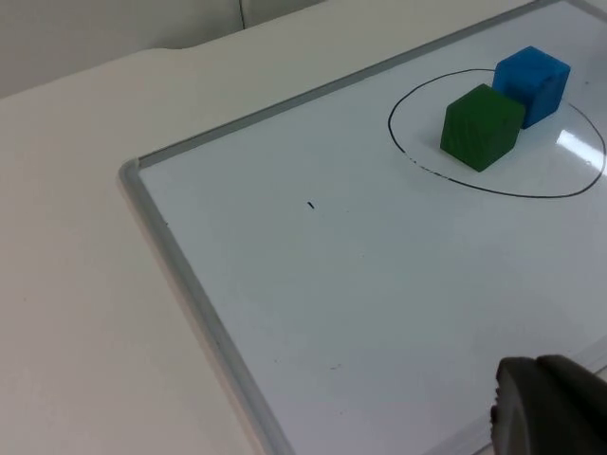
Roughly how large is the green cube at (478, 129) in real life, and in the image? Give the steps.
True size ~ 6.8 cm
Edges: (462, 160), (499, 92)
Apparent size = sqrt((499 - 462)**2 + (160 - 92)**2) = 77 px
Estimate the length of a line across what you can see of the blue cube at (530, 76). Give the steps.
True size ~ 7.0 cm
Edges: (514, 54), (555, 109)
Apparent size = sqrt((555 - 514)**2 + (109 - 54)**2) = 69 px
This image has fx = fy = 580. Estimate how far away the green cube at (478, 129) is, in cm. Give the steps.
Depth = focal length * true size / apparent size = 580 * 6.8 / 77 = 51.2 cm
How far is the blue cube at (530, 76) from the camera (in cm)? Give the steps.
Depth = focal length * true size / apparent size = 580 * 7.0 / 69 = 58.8 cm
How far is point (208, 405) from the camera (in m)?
0.41
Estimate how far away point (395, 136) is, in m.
0.58
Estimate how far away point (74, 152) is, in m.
0.60
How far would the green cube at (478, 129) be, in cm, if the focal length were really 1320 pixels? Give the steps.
Depth = focal length * true size / apparent size = 1320 * 6.8 / 77 = 116.6 cm
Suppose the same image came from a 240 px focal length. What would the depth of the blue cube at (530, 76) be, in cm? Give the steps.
Depth = focal length * true size / apparent size = 240 * 7.0 / 69 = 24.3 cm
